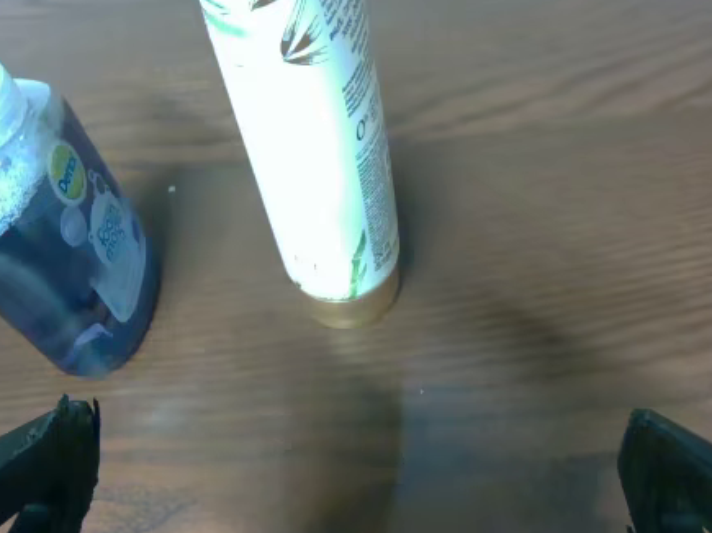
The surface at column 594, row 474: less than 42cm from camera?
yep
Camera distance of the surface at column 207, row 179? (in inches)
~11.8in
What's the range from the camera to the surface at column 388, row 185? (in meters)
~0.188m
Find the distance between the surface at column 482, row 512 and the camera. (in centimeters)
~18.8cm
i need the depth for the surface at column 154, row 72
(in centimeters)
~36.7cm
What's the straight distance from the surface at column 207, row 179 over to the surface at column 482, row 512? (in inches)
~8.6in
